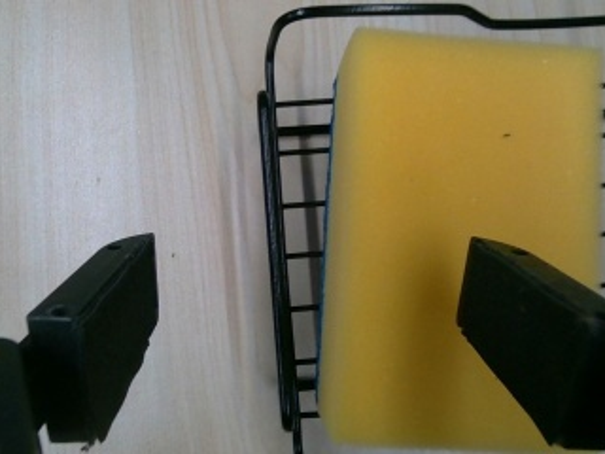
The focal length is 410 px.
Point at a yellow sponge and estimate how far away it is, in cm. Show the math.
Location: (467, 127)
Endpoints: (326, 235), (596, 248)
Apparent span = sqrt((596 - 326)^2 + (248 - 235)^2) = 270 px
Physical span: about 7.3 cm
Distance from the camera = focal length * physical span / apparent span = 410 * 7.3 / 270 = 11.1 cm
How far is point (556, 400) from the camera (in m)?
0.062
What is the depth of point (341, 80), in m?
0.120
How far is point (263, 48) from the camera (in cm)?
17.9
